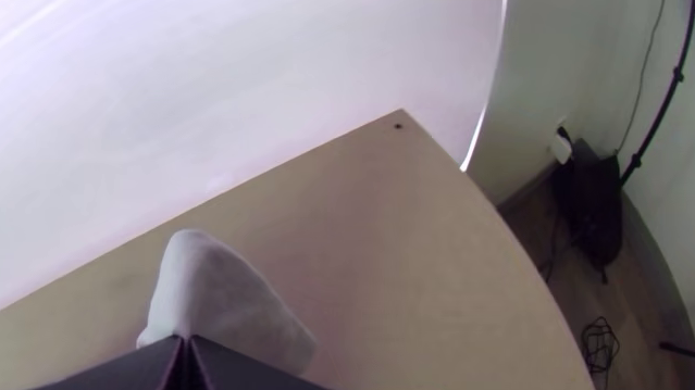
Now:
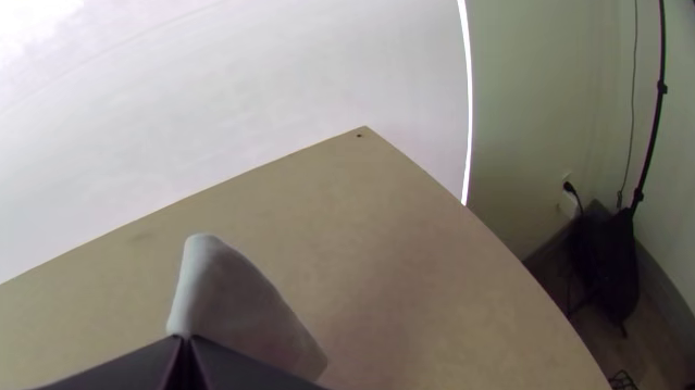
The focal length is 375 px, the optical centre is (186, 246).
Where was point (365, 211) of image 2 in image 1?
[421, 263]
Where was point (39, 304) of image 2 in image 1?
[17, 374]
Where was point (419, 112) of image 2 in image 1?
[446, 79]
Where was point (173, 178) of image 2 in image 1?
[154, 187]
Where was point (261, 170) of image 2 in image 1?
[275, 176]
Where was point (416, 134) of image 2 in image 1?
[438, 101]
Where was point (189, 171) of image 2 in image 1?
[175, 175]
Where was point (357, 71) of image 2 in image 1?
[391, 35]
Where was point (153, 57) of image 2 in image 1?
[117, 31]
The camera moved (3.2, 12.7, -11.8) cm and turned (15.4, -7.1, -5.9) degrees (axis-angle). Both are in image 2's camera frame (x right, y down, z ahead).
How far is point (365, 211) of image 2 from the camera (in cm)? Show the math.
Match in image 1: (421, 263)
Lens distortion: too large to triangulate
Depth ≈ 32.4 cm
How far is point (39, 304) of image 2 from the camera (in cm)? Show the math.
Match in image 1: (17, 374)
Lens distortion: too large to triangulate
Depth ≈ 42.3 cm
